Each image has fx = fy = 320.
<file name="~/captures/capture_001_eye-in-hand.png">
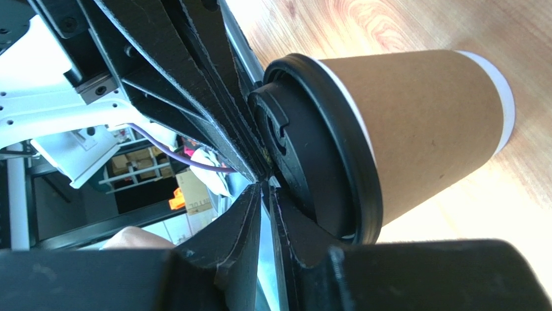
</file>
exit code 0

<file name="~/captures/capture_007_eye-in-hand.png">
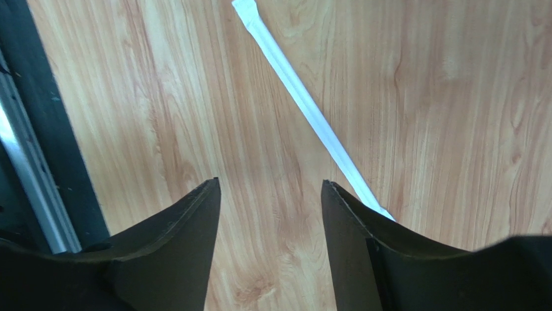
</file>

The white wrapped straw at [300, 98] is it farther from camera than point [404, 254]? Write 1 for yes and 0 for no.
1

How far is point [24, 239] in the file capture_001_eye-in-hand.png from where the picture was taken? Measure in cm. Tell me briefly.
About 361.6 cm from the camera.

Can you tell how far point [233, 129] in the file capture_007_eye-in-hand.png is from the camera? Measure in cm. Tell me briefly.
24.9 cm, roughly.

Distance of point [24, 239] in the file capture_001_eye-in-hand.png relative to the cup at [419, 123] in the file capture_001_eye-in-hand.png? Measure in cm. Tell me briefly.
Approximately 468.9 cm.

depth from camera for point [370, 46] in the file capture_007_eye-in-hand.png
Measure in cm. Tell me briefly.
23.9 cm, roughly.

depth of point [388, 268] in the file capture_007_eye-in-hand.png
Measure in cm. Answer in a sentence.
I'd say 6.3 cm.

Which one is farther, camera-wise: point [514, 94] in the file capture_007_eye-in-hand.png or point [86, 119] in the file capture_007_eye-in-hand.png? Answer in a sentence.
Point [514, 94] in the file capture_007_eye-in-hand.png is farther.

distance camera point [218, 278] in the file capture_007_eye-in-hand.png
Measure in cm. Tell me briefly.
Looks like 30.2 cm.

